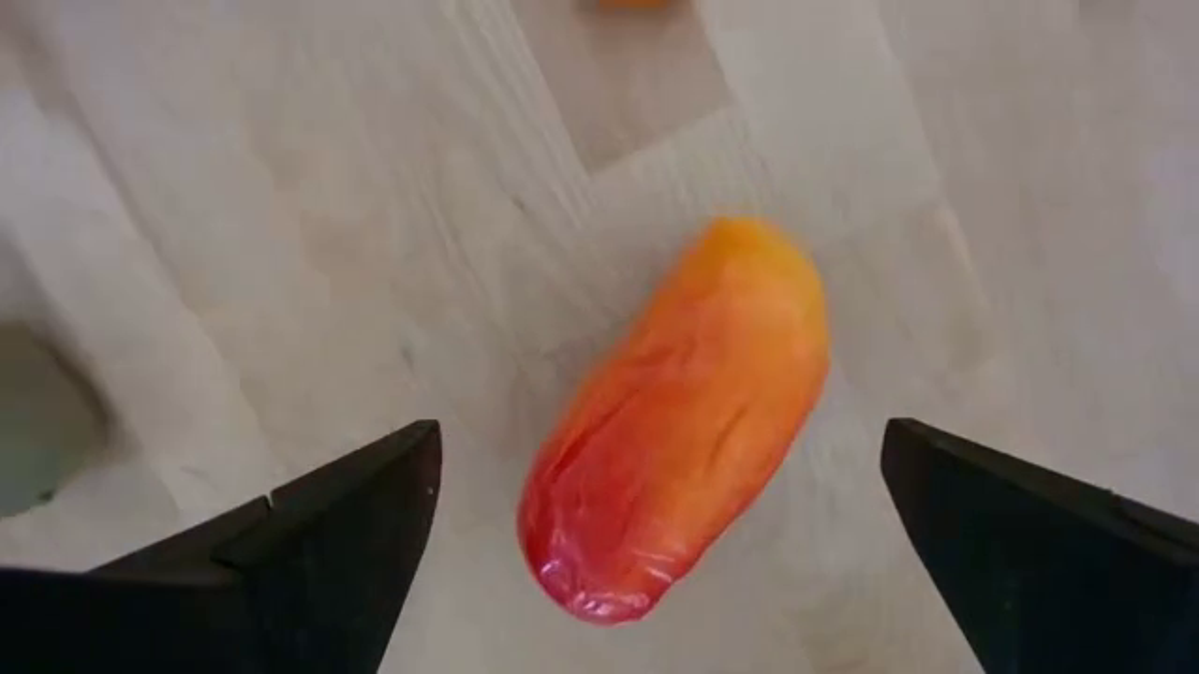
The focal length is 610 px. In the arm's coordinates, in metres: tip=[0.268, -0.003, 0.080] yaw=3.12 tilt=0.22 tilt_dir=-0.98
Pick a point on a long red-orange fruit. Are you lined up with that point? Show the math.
Long red-orange fruit: at (680, 416)
Going straight down, the gripper lands at: (666, 390)
Offset right in the image ≈ 0.004 m
Offset up in the image ≈ -0.006 m
Image right, in the arm's axes = (cos(yaw), sin(yaw)) = (cos(3.12), sin(3.12)) = (-1.000, 0.022)
Image up, in the arm's axes = (-sin(yaw), cos(yaw)) = (-0.022, -1.000)
Move = offset right × image right + offset up × image up = 0.004 × (-1.000, 0.022) + (-0.006) × (-0.022, -1.000) = (-0.004, 0.006) m
New position = tip + move = (0.268, -0.003) + (-0.004, 0.006) = (0.264, 0.003) m
Length of the move = √((-0.004)² + 0.006²) = 0.007 m
Lined up (within 0.02 m)? 0.007 < 0.02, so yes
